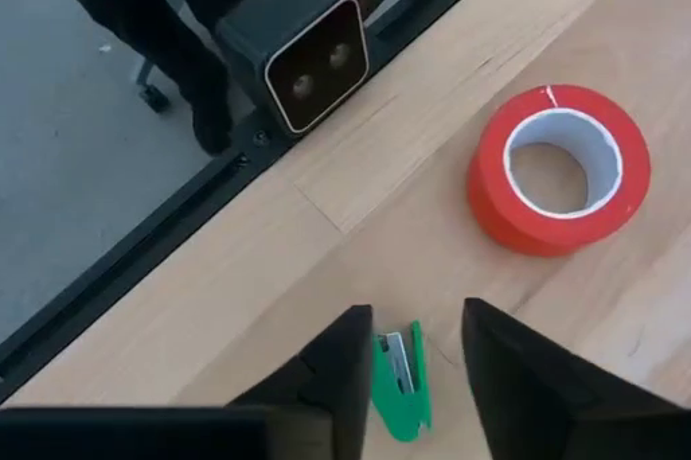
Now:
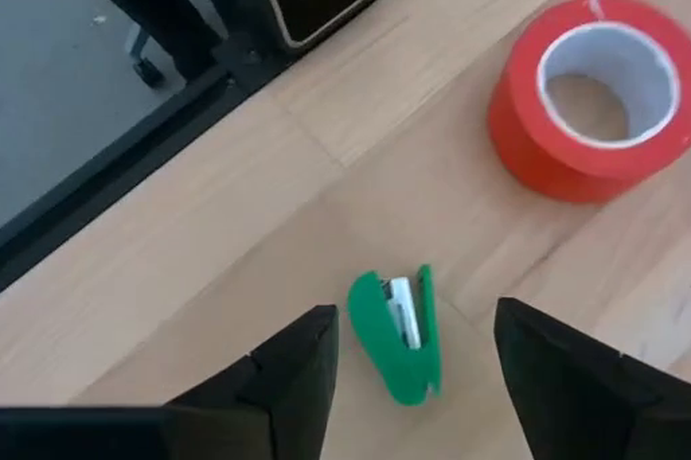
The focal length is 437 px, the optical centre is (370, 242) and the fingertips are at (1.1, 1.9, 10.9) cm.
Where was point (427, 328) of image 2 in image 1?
[418, 375]
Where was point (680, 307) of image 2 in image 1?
[636, 344]
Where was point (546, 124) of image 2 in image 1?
[510, 200]
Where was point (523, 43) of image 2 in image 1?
[492, 127]
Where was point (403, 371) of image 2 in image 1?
[400, 414]
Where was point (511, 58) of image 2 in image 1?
[482, 139]
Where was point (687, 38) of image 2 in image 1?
[629, 120]
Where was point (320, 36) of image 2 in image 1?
[317, 123]
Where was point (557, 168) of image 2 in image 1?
[521, 235]
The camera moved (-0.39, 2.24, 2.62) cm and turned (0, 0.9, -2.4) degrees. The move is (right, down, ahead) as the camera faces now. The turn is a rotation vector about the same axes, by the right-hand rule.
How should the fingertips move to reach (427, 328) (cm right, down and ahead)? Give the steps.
Same point in image 1: (418, 375)
Lens distortion: small
Without the rotation = (418, 375) rotated by (0, -0.9, 2.4) degrees = (405, 377)
Disparity in y = 377 - 328 = 49 px
Pixels from centre = 377 - 242 = 135 px
Depth = (focal length * move down - pixels from centre * move ahead) / disparity = (437 * 2.24 - 135 * 2.62) / 49 = (978.88 - 353.7) / 49 = 625.18 / 49 = 12.8 cm
Right of the camera = (x - centre x) * depth / focal length = (427 - 370) * 12.8 / 437 = 1.7 cm
Down from the camera = (y - centre y) * depth / focal length = (328 - 242) * 12.8 / 437 = 2.5 cm
Offset = (right, down, depth) - fingertips = (1.7, 2.5, 12.8) - (1.1, 1.9, 10.9) = (0.6, 0.6, 1.9) cm
Is that point where the fingertips would close? no
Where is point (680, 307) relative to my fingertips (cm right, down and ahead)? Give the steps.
Same point in image 1: (636, 344)
Lens distortion: small
Without the rotation = (636, 344) rotated by (0, -0.9, 2.4) degrees = (622, 354)
Disparity in x = 622 - 680 = -58 px
Pixels from centre = 622 - 370 = 252 px
Depth = (focal length * move right - pixels from centre * move ahead) / disparity = (437 * (-0.39) - 252 * 2.62) / (-58) = (-170.43 - 660.24) / (-58) = -830.67 / (-58) = 14.3 cm
Right of the camera: about 10.3 cm
Down from the camera: about 2.1 cm
Offset = (right, down, depth) - fingertips = (10.3, 2.1, 14.3) - (1.1, 1.9, 10.9) = (9.2, 0.2, 3.4) cm
Is that point where the fingertips would close? no
